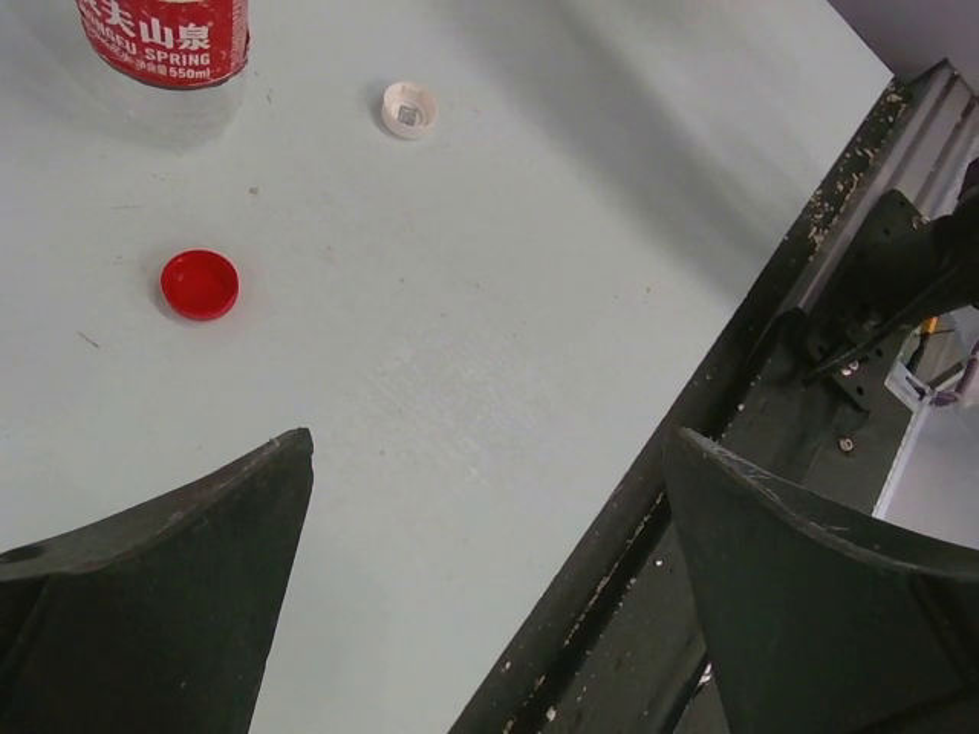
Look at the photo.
[request] Would you say the white cap at [409, 110] is wider than 20 millimeters?
[reply] Yes
[request] How far is the smooth red cap at [199, 282] from me, looking through this camera?
[reply] ~275 millimeters
